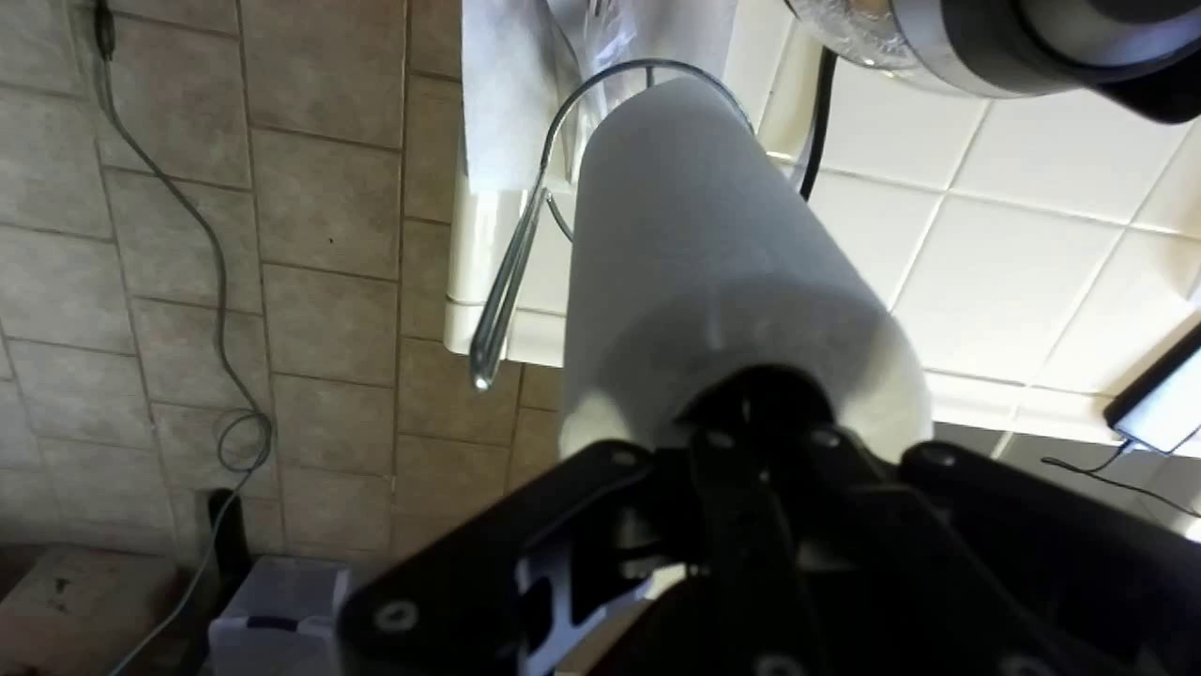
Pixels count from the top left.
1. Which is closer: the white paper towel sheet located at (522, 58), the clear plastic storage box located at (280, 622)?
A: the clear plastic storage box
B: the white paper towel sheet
B
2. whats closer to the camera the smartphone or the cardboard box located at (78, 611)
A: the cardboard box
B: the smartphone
B
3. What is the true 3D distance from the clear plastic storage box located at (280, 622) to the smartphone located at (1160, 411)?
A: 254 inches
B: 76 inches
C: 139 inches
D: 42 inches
B
